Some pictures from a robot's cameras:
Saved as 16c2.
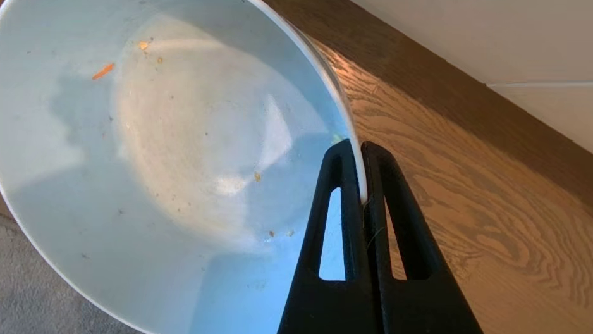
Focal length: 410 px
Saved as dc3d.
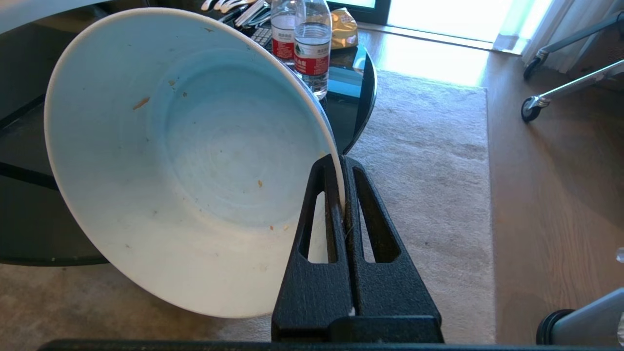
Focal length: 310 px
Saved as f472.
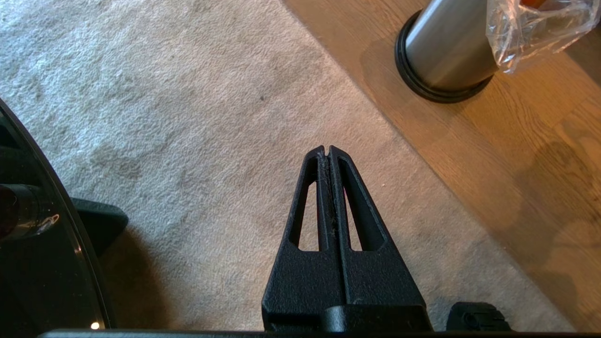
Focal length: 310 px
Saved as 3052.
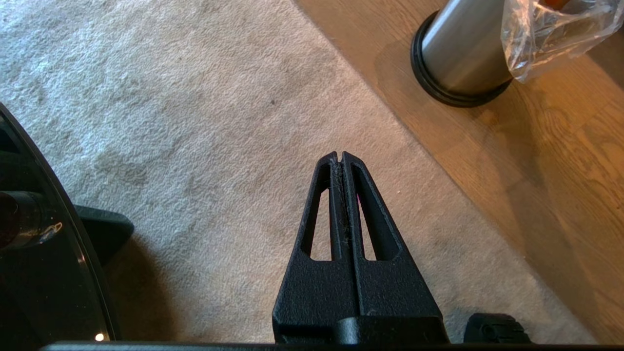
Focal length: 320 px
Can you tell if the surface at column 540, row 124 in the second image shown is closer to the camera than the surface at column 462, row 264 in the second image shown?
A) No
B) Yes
A) No
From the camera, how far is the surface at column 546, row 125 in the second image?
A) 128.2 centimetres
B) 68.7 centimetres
A) 128.2 centimetres
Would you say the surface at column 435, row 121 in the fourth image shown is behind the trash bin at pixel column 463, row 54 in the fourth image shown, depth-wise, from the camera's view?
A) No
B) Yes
B) Yes
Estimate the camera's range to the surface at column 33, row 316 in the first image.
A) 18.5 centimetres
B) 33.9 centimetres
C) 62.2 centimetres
C) 62.2 centimetres
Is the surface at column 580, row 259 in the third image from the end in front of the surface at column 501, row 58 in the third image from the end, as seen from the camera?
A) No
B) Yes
B) Yes
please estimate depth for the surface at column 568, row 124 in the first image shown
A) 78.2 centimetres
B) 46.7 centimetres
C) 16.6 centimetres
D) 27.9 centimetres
B) 46.7 centimetres
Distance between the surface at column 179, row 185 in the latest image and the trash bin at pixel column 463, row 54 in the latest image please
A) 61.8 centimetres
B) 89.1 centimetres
A) 61.8 centimetres
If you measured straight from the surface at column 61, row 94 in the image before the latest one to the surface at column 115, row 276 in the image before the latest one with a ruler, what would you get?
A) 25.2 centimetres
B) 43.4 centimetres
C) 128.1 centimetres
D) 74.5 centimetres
B) 43.4 centimetres
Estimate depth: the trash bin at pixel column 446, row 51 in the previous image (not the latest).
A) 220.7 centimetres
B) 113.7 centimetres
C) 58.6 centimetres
C) 58.6 centimetres
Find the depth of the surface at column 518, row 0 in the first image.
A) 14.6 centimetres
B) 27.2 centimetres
B) 27.2 centimetres
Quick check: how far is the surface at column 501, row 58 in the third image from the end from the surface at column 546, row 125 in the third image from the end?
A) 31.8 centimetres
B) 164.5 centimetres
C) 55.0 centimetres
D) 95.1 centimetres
C) 55.0 centimetres
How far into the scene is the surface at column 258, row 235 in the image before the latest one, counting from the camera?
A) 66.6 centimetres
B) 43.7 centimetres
A) 66.6 centimetres
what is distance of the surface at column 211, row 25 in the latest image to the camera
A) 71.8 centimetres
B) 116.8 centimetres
A) 71.8 centimetres
